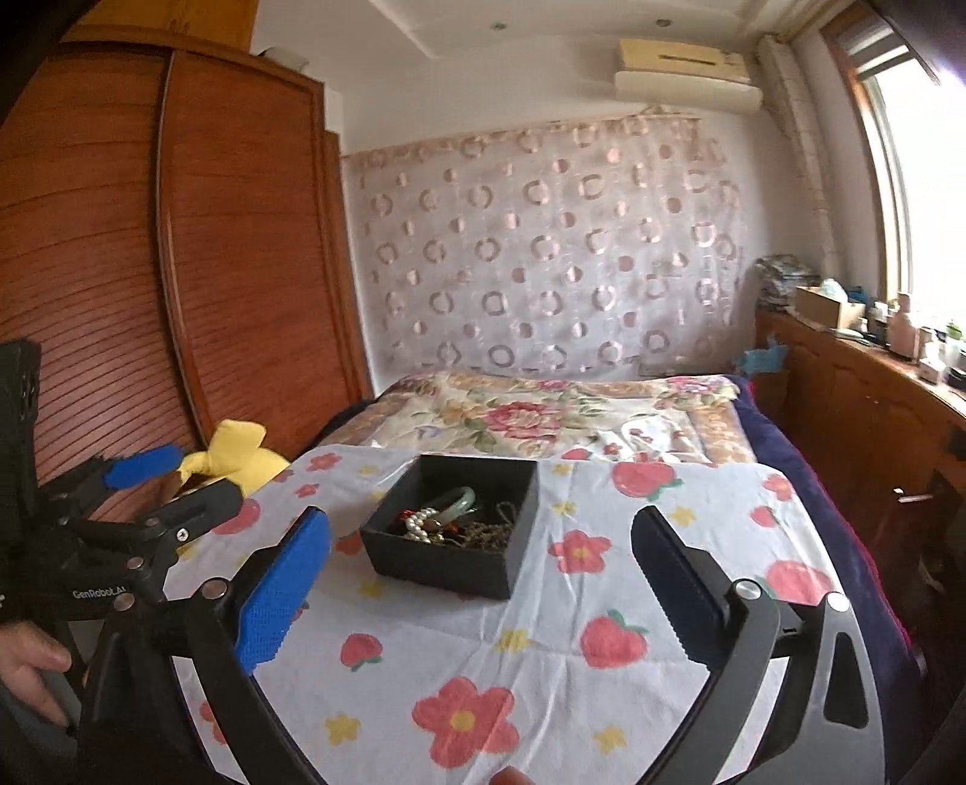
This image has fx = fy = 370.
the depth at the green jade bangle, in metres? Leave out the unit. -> 0.382
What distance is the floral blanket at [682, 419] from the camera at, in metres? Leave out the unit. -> 1.061
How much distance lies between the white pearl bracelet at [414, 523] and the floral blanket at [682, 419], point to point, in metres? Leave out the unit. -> 1.021
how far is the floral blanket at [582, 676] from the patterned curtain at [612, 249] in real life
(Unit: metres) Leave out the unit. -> 2.060
